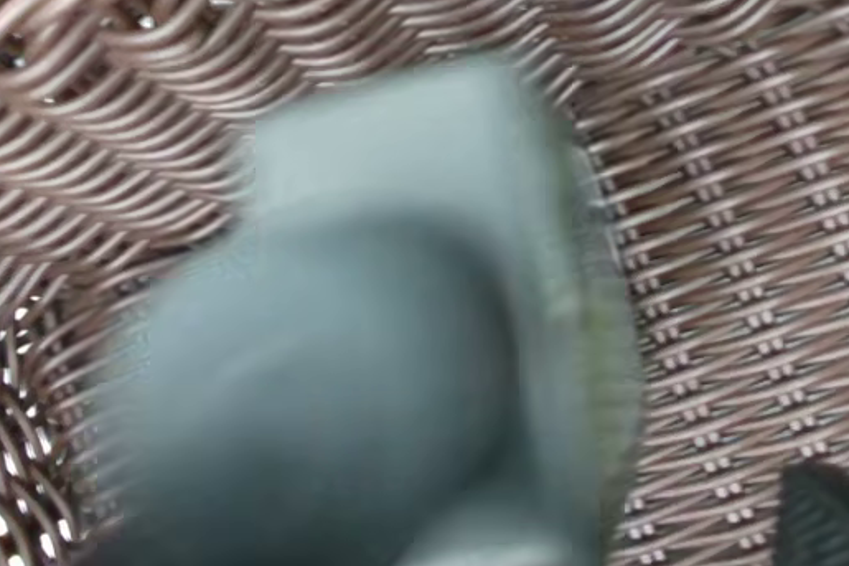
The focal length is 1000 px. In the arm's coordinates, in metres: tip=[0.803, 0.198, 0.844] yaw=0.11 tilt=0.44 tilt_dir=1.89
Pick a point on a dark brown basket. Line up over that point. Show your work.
Dark brown basket: at (757, 30)
Spot straight below the gripper: (532, 405)
Gap right in the image ≈ 0.049 m
Gap up in the image ≈ 0.080 m
Image right, in the arm's axes = (cos(yaw), sin(yaw)) = (cos(0.11), sin(0.11)) = (0.994, 0.110)
Image up, in the arm's axes = (-sin(yaw), cos(yaw)) = (-0.110, 0.994)
Move = gap right × image right + gap up × image up = 0.049 × (0.994, 0.110) + 0.080 × (-0.110, 0.994) = (0.040, 0.085) m
Target = tip + move = (0.803, 0.198) + (0.040, 0.085) = (0.843, 0.283) m
Length of the move = √(0.040² + 0.085²) = 0.094 m
Lined up before moving (within 0.02 m)? 0.094 ≥ 0.02, so no
